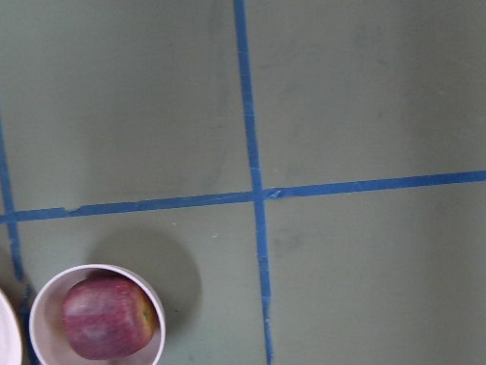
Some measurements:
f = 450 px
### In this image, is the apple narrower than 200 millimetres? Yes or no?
yes

